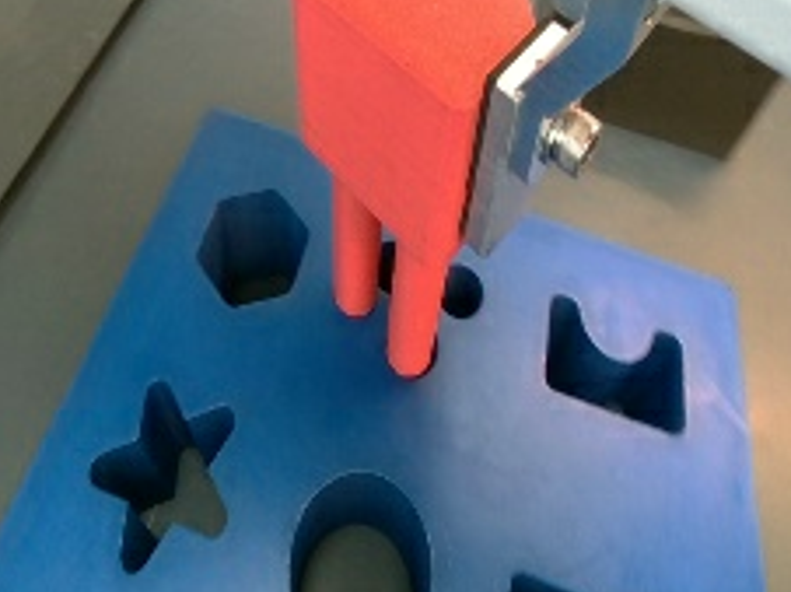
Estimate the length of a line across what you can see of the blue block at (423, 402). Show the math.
Actual size ≈ 24.0 cm
Endpoints: (64, 402), (743, 402)
Size in pixels = 743 − 64 = 679 px
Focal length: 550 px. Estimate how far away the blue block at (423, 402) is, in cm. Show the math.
Distance from the camera = focal length × actual size ÷ size in pixels = 550 × 24.0 ÷ 679 = 19.4 cm
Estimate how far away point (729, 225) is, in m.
0.30
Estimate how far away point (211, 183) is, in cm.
22.9
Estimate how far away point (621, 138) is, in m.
0.33
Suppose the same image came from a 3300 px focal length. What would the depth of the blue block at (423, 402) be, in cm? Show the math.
Distance from the camera = focal length × actual size ÷ size in pixels = 3300 × 24.0 ÷ 679 = 116.6 cm
